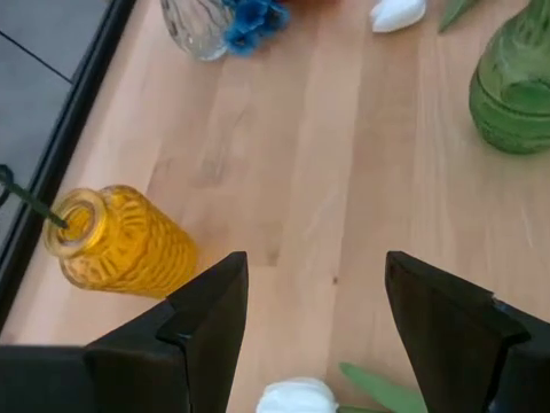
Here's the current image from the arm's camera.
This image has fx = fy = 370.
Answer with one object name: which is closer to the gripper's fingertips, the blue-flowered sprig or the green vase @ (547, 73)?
The green vase
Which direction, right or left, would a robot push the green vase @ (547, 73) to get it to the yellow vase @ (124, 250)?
Left
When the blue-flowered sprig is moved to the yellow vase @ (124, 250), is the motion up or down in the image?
Down
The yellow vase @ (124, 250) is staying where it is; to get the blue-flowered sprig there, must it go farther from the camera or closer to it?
Closer
